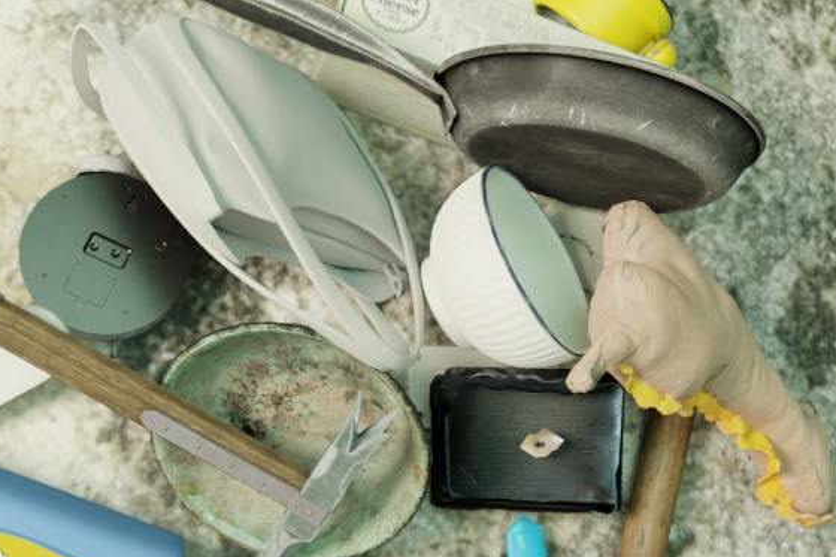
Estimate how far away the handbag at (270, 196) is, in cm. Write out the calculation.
Opposite edges: (97, 25), (397, 374)
True span ≈ 24.6 cm
Apparent span = √((397 - 97)² + (374 - 25)²) = 460 px
Focal length ≈ 1370 px
Depth = focal length · true span / apparent span = 1370 · 24.6 / 460 = 73.3 cm
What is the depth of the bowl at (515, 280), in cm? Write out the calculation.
Opposite edges: (503, 170), (503, 365)
True span ≈ 11.0 cm
Apparent span = 365 - 170 = 195 px
Depth = focal length · true span / apparent span = 1370 · 11.0 / 195 = 77.3 cm
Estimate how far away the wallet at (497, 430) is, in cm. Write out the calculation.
Opposite edges: (429, 442), (623, 442)
True span ≈ 11.5 cm
Apparent span = 623 - 429 = 194 px
Depth = focal length · true span / apparent span = 1370 · 11.5 / 194 = 81.2 cm
